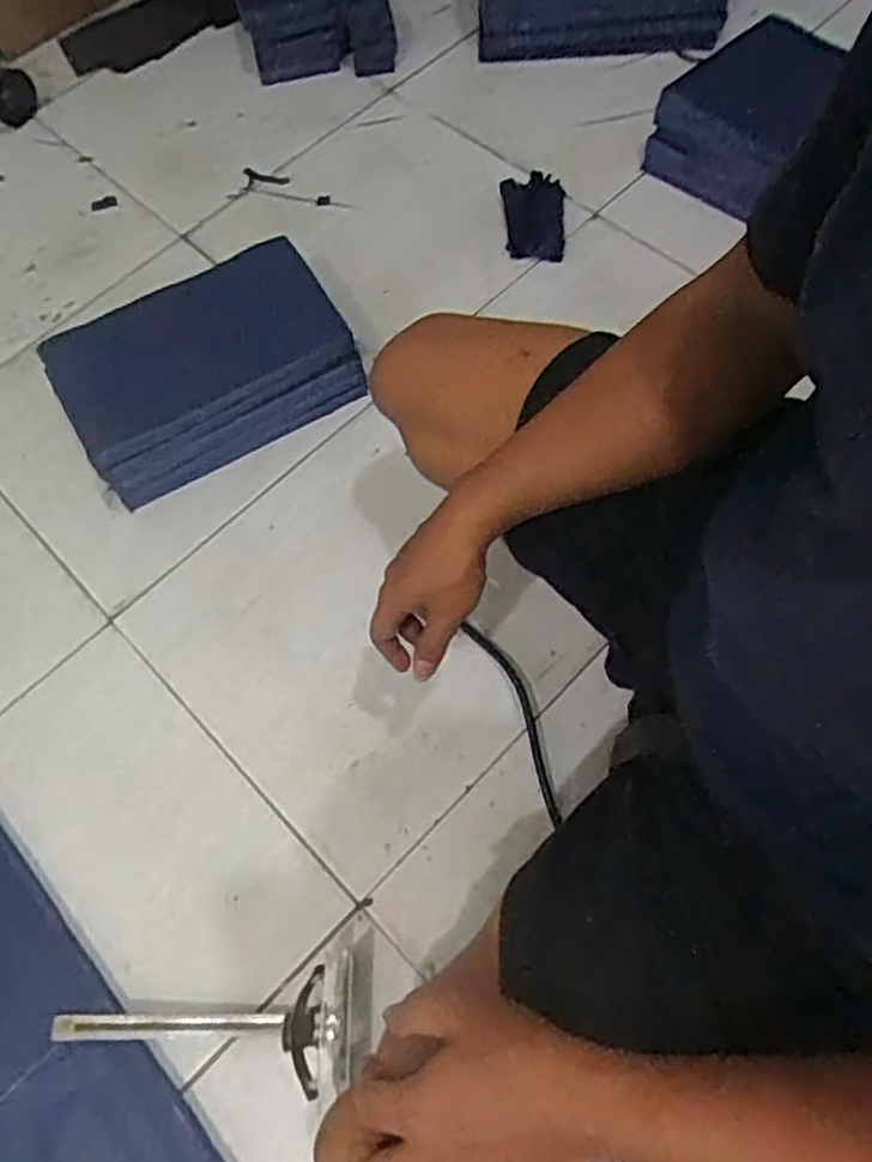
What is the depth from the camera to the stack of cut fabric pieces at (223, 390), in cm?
89.5
